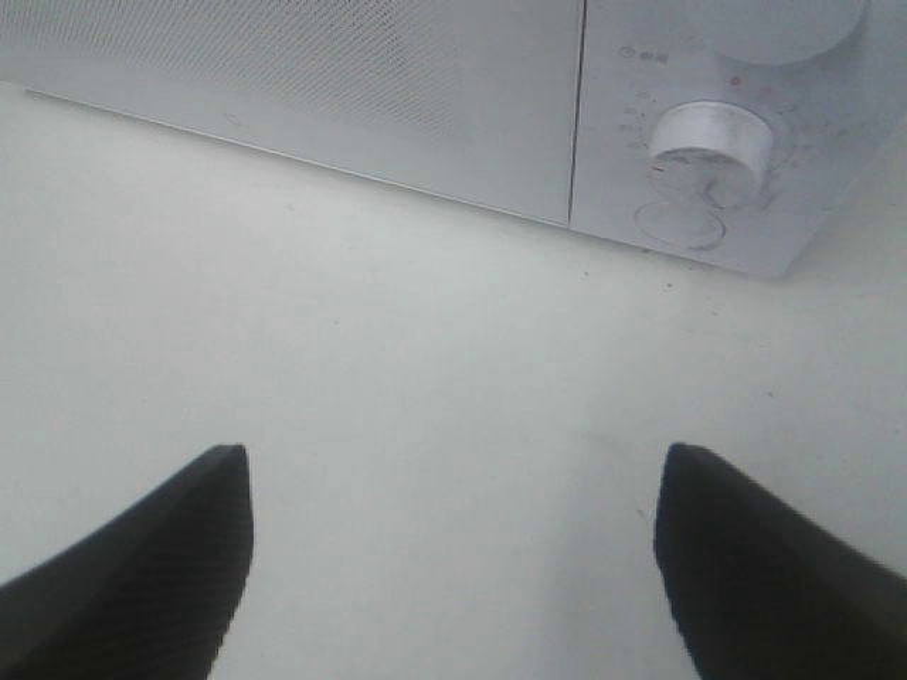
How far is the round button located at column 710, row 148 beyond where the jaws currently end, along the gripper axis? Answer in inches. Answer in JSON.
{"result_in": 4.6}
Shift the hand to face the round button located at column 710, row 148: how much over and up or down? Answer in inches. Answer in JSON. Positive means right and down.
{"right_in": 3.2, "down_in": -1.6}
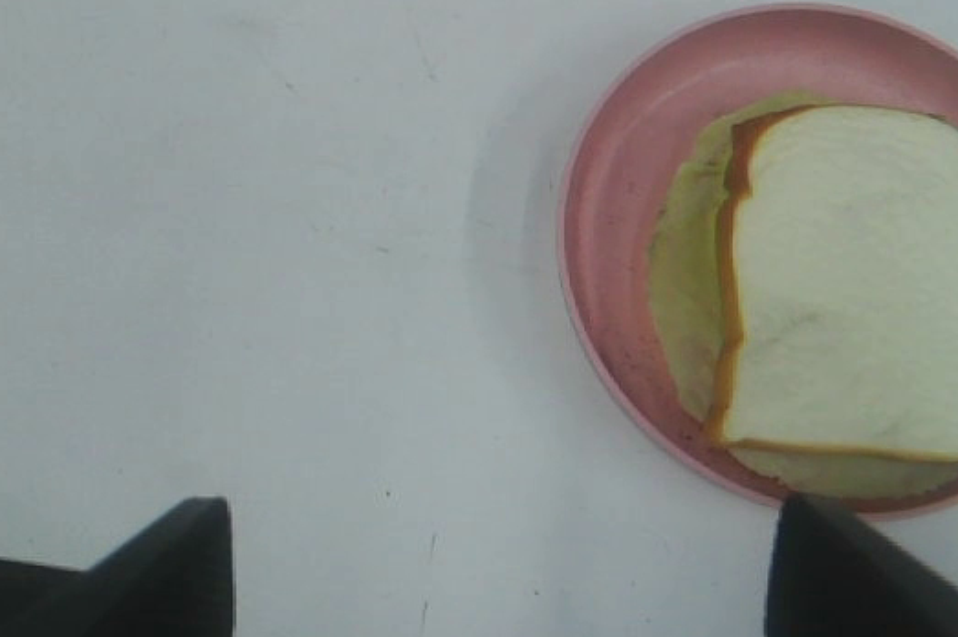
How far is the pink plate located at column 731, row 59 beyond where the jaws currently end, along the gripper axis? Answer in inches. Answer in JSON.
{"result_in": 11.6}
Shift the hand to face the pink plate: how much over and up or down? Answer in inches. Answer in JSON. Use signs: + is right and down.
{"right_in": 3.9, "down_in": -1.5}
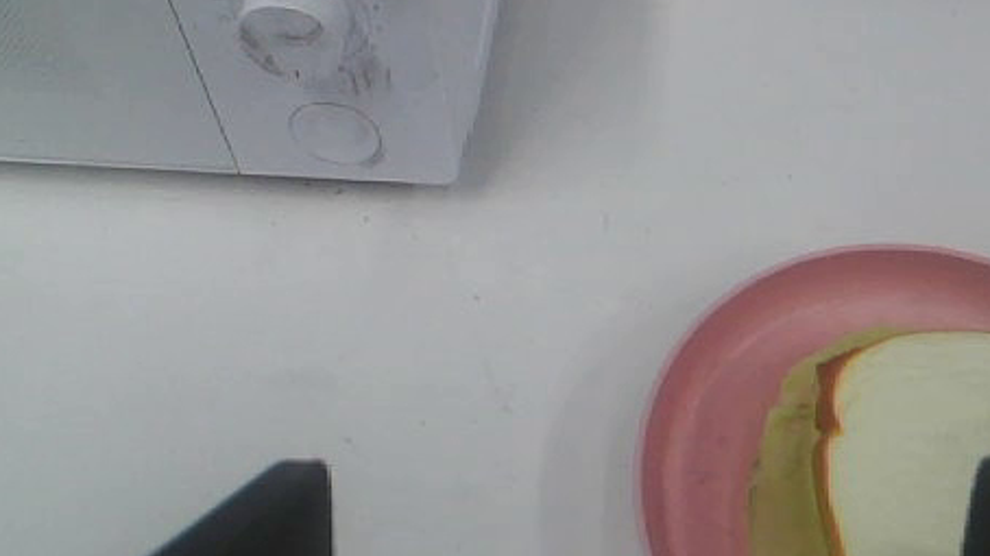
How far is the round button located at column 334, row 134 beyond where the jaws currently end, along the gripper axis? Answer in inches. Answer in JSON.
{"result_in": 12.9}
